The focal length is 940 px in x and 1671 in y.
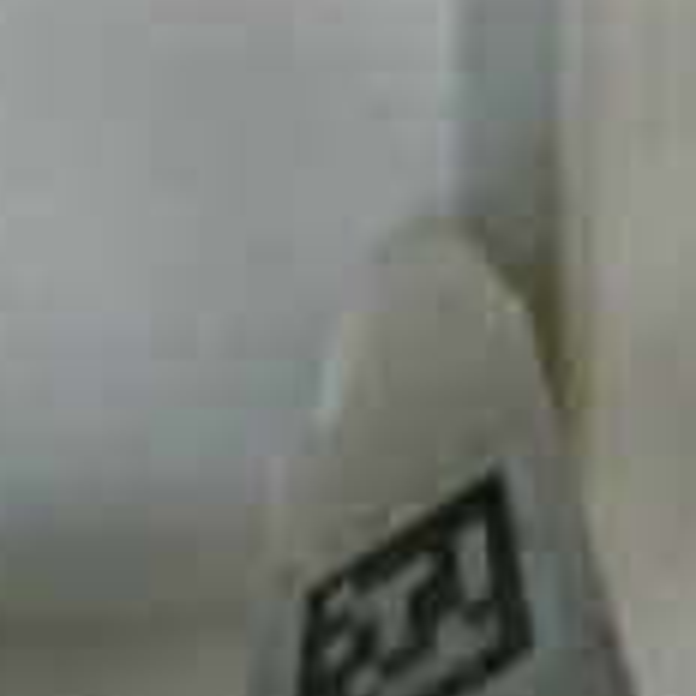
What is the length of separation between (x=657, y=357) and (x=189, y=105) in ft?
0.220

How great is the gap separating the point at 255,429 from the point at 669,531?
60 mm

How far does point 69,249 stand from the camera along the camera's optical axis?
13.9 centimetres

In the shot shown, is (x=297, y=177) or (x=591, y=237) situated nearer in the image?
(x=591, y=237)

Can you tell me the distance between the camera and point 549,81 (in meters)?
0.133

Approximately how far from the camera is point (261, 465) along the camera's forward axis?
0.144m

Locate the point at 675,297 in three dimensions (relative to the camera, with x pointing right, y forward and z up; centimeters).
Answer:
(4.0, 11.3, 0.3)

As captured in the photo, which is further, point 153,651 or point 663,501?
point 153,651

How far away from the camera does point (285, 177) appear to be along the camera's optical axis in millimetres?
137

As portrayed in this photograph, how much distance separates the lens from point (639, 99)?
0.357 ft

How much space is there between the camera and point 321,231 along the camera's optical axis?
0.138 meters

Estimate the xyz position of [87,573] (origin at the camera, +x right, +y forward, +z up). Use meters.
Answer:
(-0.039, 0.147, -0.019)

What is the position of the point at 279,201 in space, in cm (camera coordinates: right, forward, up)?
(-1.0, 13.7, 1.2)

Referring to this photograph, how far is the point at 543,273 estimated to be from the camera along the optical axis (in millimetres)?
138

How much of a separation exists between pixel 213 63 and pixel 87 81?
0.68 inches

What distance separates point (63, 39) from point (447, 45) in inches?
2.08

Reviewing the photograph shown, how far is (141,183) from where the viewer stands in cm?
13.7

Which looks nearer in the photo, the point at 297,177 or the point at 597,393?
the point at 597,393

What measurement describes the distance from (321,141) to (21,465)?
0.169 ft

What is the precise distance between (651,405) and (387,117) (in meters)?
0.044

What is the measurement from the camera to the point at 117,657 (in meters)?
0.147
